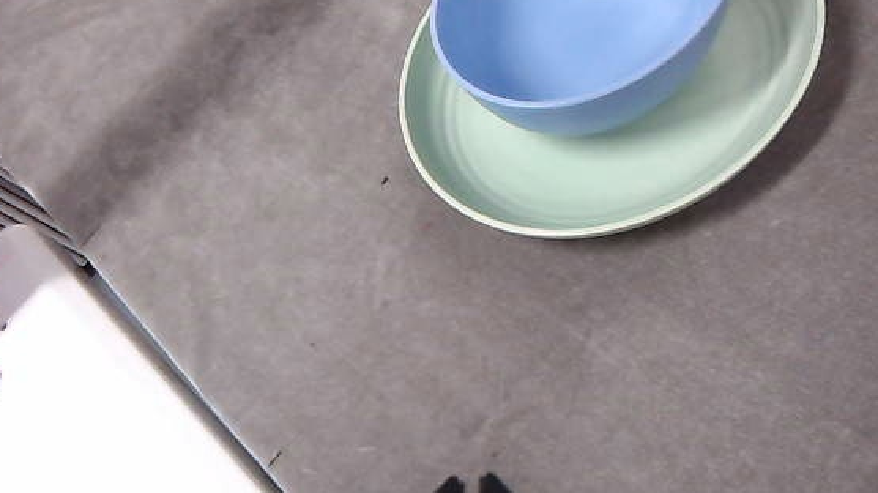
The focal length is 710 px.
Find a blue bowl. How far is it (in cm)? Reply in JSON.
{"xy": [569, 43], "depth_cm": 36.5}
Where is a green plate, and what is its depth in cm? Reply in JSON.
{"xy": [509, 177], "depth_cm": 35.6}
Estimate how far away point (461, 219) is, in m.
0.363
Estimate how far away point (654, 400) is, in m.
0.294
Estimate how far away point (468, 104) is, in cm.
37.9
